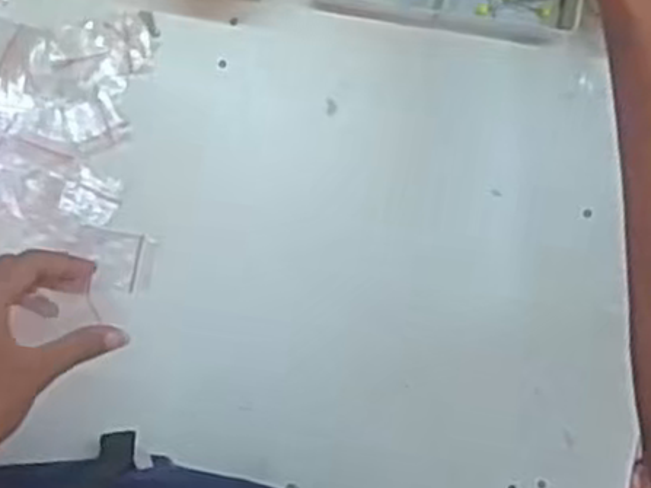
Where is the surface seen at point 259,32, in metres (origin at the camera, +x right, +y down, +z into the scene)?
(-0.046, -0.142, 0.711)

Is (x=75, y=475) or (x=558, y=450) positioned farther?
(x=558, y=450)

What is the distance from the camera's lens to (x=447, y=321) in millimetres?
747

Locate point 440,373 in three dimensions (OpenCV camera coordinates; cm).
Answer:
(7.6, 9.0, 74.5)

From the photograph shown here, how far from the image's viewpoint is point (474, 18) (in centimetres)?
72.6

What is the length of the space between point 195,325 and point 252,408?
0.223 feet

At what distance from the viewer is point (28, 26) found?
688 millimetres

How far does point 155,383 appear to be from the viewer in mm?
696

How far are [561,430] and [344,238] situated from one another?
0.639 ft

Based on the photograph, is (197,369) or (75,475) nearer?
(75,475)

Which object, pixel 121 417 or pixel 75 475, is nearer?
pixel 75 475

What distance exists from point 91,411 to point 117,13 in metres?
0.270

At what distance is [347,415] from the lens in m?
0.730

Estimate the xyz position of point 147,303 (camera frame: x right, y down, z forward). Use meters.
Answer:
(-0.122, 0.041, 0.703)

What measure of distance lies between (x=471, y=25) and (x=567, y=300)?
19.6cm

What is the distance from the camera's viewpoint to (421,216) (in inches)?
29.12

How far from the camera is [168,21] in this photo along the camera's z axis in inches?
27.62

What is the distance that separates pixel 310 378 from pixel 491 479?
0.142m

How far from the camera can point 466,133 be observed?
2.420 feet

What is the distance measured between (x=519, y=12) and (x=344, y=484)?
1.104ft

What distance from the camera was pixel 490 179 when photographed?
743 mm
